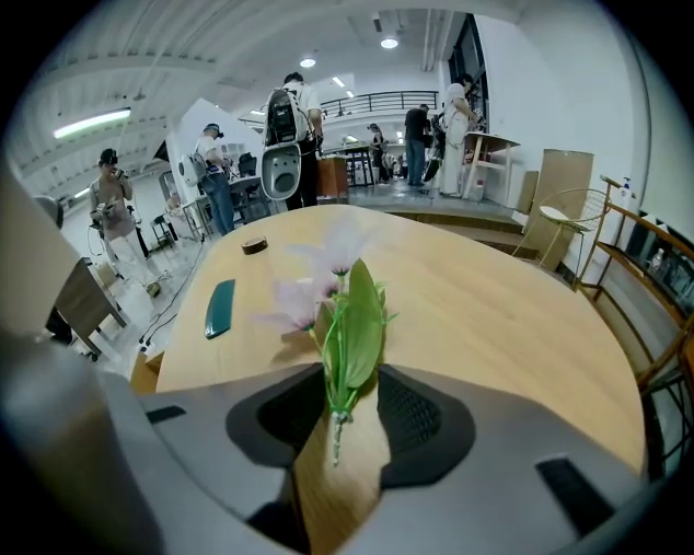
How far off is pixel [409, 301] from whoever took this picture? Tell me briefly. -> Pixel [409, 301] is at a depth of 6.2 inches.
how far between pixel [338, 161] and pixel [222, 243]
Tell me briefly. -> Pixel [222, 243] lies at a distance from pixel [338, 161] of about 57.9 inches.
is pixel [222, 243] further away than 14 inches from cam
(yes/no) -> yes
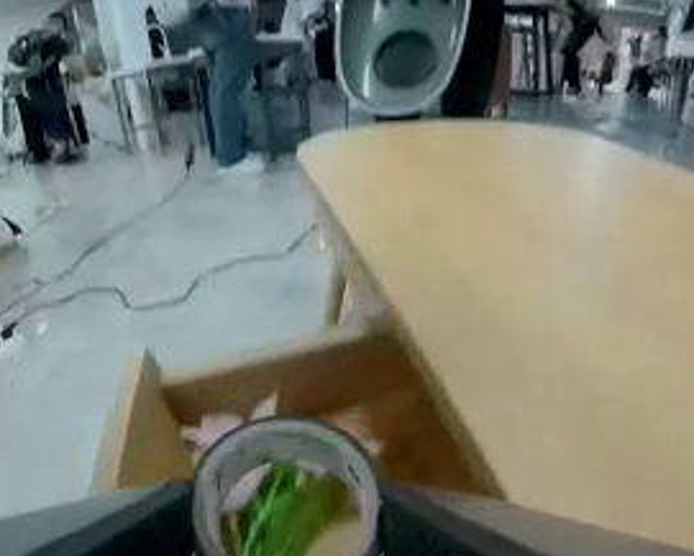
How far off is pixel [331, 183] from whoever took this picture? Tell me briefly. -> Pixel [331, 183] is at a depth of 14.9 inches.
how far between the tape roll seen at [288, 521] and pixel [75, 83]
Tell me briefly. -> Pixel [75, 83] lies at a distance from the tape roll seen at [288, 521] of about 170.1 inches.
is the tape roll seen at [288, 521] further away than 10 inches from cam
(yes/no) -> no
